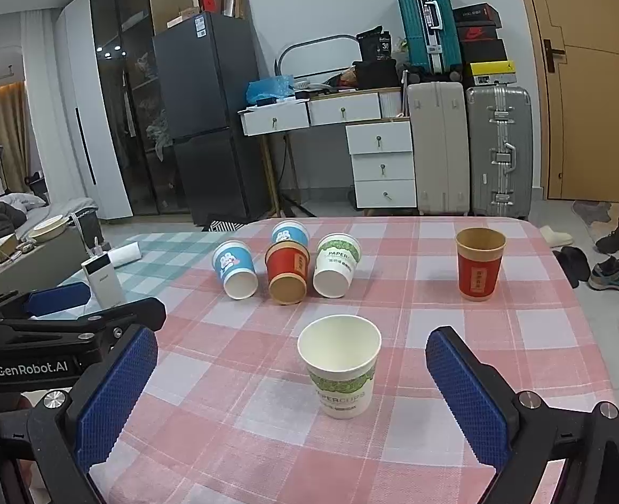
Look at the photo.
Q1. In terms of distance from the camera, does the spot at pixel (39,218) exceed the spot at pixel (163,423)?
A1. Yes

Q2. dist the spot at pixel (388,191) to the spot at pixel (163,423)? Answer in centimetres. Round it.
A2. 168 cm

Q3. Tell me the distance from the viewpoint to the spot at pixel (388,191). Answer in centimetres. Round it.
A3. 177 cm

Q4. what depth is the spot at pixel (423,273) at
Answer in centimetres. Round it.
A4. 51 cm

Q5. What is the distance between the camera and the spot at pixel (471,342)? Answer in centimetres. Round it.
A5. 35 cm

